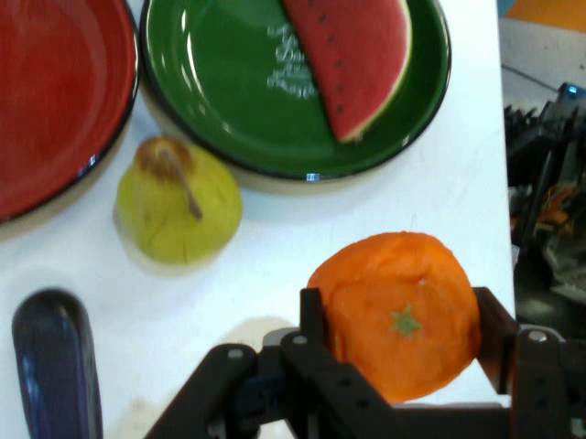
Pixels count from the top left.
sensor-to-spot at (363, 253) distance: 17 cm
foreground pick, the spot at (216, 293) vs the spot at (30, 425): the spot at (30, 425)
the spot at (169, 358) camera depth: 35 cm
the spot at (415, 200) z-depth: 41 cm
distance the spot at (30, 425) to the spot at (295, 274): 18 cm
